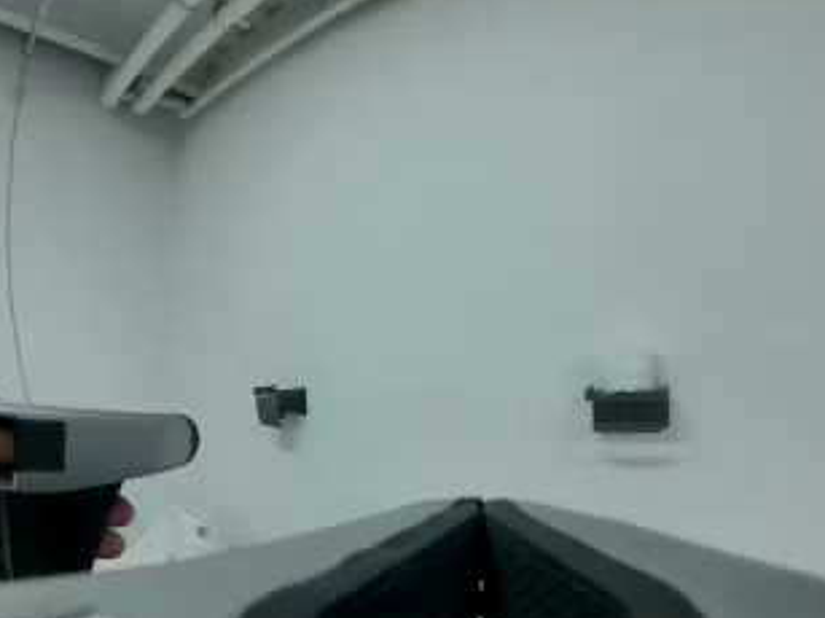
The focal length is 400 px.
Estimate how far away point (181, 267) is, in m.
1.892
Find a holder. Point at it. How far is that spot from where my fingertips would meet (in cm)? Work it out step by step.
Where the fingertips would meet: pixel (443, 494), depth ≈ 10.7 cm
Holder: pixel (627, 412), depth ≈ 82.0 cm
Forward = object depth - fingertip depth = 82.0 - 10.7 = 71.3 cm
Right of the fingertips ≈ 34.7 cm
Down from the fingertips ≈ 17.9 cm
Straight-line distance = √(forward² + right² + down²) = √(71.3² + 34.7² + 17.9²) = 81.3 cm
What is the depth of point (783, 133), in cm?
72.7
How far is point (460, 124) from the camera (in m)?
1.124
